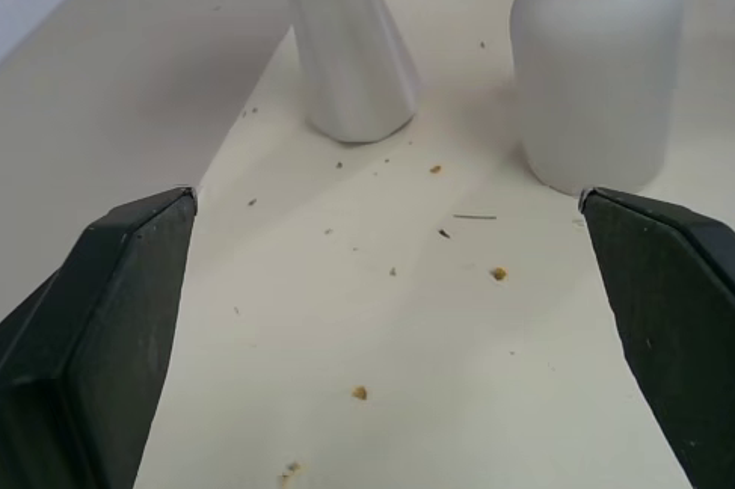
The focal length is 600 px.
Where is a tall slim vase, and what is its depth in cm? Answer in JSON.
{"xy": [346, 26], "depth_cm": 35.5}
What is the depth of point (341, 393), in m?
0.27
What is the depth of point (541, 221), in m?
0.31
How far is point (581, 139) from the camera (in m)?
0.29
